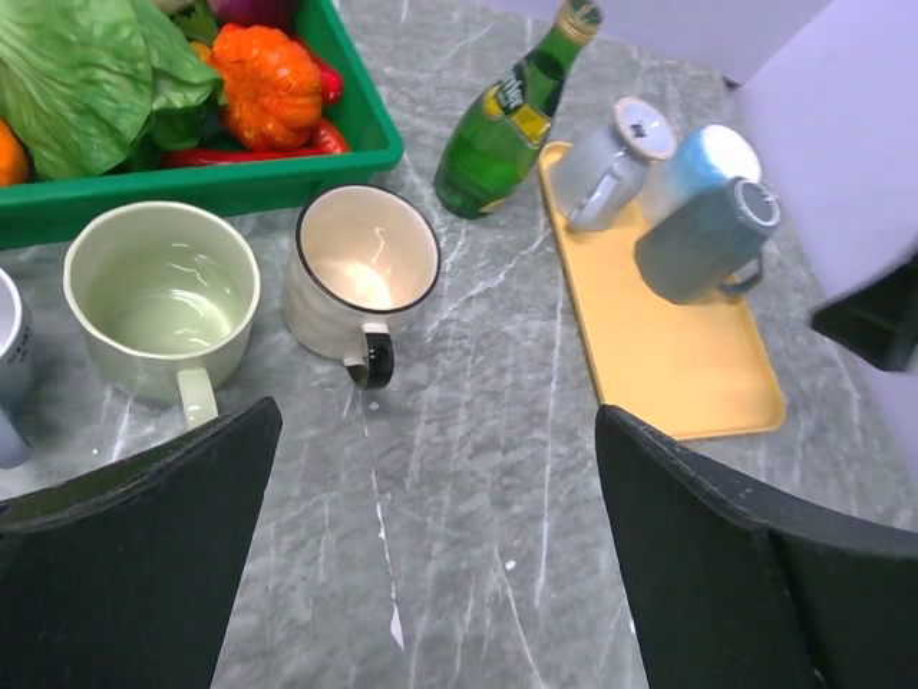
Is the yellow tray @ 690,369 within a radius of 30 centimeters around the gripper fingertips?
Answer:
No
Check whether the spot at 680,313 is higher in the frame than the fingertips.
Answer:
Yes
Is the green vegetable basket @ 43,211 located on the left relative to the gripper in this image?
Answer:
Yes
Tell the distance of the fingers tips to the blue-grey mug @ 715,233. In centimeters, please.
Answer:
42.0 centimeters
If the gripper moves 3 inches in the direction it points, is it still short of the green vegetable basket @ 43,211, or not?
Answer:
Yes
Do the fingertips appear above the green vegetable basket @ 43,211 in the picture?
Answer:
No
